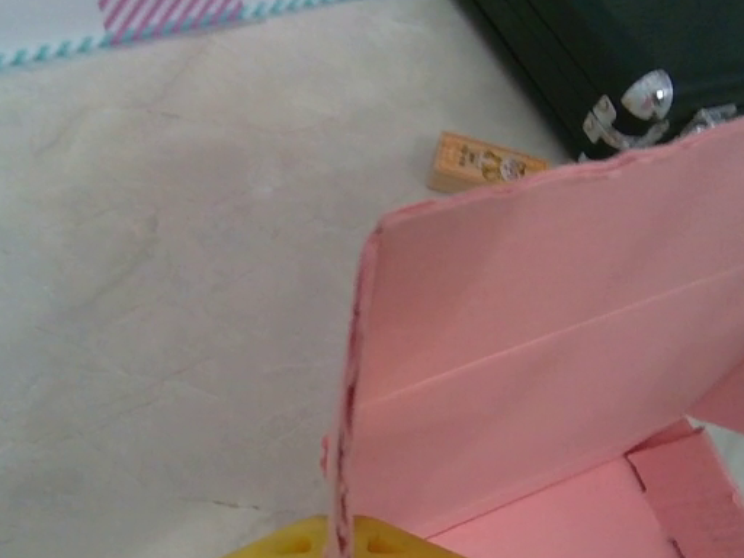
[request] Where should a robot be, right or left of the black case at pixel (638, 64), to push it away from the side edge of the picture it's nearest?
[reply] Right.
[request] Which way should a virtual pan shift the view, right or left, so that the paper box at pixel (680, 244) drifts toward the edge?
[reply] Left.
